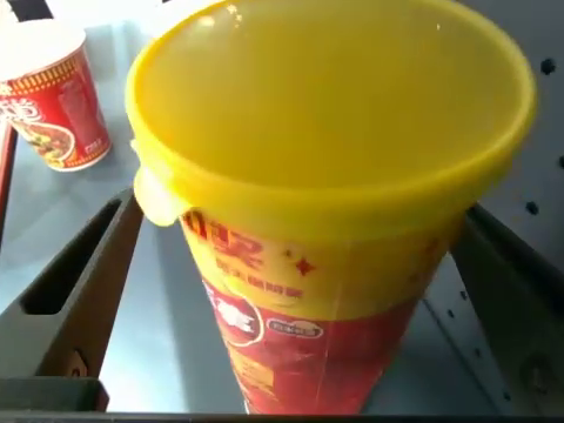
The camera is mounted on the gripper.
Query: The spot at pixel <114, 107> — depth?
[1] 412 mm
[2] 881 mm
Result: [1] 412 mm
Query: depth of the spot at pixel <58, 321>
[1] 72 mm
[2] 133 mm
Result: [1] 72 mm
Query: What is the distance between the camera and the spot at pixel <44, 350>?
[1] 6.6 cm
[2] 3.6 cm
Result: [1] 6.6 cm
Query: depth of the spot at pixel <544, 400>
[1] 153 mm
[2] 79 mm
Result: [2] 79 mm
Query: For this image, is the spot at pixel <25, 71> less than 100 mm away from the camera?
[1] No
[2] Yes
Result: [1] No
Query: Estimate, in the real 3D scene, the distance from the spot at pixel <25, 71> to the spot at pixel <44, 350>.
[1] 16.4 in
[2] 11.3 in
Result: [2] 11.3 in
